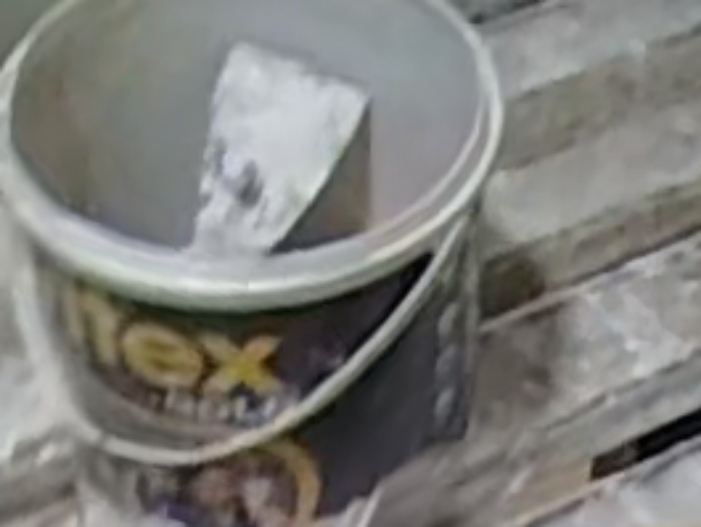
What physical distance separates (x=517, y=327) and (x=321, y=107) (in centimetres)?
15.7

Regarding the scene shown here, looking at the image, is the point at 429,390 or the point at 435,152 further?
the point at 435,152

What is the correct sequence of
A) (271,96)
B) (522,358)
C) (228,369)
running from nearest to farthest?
1. (228,369)
2. (271,96)
3. (522,358)

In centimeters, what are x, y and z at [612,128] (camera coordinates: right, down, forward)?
(13.9, -7.2, 88.6)

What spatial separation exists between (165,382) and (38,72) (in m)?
0.164

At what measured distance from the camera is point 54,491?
729mm

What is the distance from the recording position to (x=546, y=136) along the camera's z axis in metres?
0.875

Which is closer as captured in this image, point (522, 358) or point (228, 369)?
point (228, 369)

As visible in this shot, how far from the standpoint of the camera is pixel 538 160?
864 millimetres

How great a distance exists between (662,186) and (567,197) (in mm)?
53

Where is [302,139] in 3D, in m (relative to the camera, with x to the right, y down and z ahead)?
(-0.020, -0.052, 0.699)

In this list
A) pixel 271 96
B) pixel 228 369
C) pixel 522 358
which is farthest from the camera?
pixel 522 358

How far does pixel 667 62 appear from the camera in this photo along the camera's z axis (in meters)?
0.920

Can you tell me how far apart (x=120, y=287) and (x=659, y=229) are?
1.213ft

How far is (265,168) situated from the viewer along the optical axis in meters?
0.695

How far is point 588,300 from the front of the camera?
79.4 centimetres

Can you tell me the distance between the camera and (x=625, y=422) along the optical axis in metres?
0.763

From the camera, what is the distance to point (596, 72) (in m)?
0.915

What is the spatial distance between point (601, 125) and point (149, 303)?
39.1 cm

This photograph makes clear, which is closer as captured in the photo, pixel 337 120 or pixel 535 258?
pixel 337 120

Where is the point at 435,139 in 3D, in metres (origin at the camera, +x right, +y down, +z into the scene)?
(0.037, -0.054, 0.719)

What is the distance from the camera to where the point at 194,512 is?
64.6 cm

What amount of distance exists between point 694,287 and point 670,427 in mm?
74
